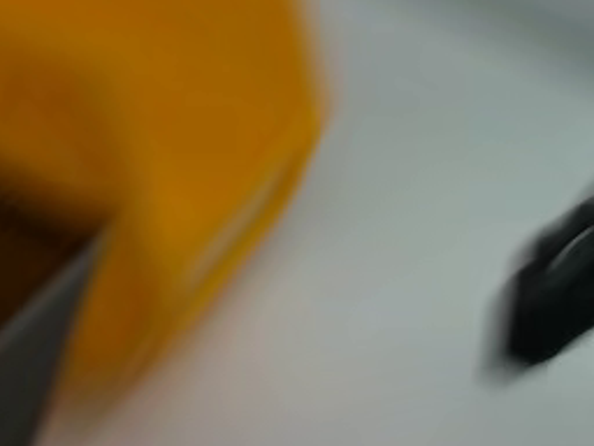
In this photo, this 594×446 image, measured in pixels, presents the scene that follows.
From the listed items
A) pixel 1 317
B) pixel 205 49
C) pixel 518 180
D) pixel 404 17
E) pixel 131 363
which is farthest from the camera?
pixel 404 17

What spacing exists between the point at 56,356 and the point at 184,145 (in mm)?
176

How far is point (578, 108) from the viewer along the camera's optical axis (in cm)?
76.5

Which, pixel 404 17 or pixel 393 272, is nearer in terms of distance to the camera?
pixel 393 272

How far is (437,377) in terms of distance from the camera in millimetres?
503

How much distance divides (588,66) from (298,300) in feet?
1.209

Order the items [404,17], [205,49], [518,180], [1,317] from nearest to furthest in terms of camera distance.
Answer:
[1,317], [205,49], [518,180], [404,17]

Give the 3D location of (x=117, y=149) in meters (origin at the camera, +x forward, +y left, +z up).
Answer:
(0.371, 0.046, 0.019)

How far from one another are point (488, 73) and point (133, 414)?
15.28 inches

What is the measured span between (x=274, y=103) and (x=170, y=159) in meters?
0.042

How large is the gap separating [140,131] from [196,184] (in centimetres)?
2.7

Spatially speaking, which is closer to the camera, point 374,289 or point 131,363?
point 131,363

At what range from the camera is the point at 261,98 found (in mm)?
491

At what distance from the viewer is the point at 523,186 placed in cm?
65.9

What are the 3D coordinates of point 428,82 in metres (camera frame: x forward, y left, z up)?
(0.730, -0.068, 0.073)

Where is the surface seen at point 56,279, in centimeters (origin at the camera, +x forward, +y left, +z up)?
(30.7, 5.0, -1.2)

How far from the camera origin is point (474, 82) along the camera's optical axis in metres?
0.750

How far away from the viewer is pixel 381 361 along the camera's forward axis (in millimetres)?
502

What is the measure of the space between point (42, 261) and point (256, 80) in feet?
0.558

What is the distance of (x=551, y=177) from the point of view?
67.6 cm

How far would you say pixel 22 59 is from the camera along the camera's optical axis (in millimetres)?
369

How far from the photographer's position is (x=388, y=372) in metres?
0.496

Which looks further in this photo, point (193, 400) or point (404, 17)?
point (404, 17)
